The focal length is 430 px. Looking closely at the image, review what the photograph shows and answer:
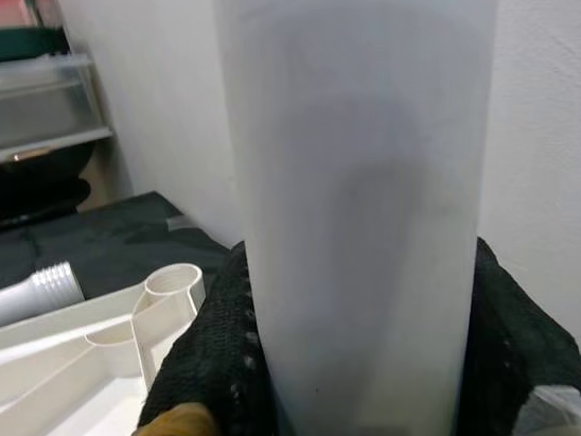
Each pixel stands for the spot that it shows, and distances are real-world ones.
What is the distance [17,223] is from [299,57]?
0.97m

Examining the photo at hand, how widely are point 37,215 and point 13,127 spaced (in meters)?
0.18

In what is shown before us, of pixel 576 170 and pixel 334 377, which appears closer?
pixel 334 377

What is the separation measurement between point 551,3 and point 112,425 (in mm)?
372

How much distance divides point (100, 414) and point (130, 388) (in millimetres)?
27

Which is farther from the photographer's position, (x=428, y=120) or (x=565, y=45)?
(x=565, y=45)

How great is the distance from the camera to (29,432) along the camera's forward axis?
12.13 inches

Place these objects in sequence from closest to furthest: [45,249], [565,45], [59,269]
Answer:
[565,45] → [59,269] → [45,249]

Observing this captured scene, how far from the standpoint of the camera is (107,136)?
2.910 feet

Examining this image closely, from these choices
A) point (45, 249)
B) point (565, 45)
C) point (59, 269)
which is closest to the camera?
point (565, 45)

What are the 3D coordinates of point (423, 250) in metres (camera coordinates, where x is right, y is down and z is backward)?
(0.017, 0.004, -0.053)

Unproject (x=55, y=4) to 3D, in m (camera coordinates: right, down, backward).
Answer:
(-0.446, -0.406, -0.843)

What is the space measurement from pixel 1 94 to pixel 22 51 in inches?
3.57

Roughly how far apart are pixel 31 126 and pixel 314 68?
0.92 m

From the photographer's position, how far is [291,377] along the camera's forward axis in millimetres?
60

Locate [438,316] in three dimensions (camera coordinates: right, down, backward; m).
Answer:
(0.019, 0.013, -0.056)

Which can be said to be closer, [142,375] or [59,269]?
[142,375]

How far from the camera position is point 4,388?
344mm

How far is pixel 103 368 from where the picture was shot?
0.35m

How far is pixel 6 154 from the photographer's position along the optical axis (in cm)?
79.2

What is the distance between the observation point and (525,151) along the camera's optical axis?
232mm

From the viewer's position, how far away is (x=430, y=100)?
0.05m

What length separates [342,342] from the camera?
0.06 m
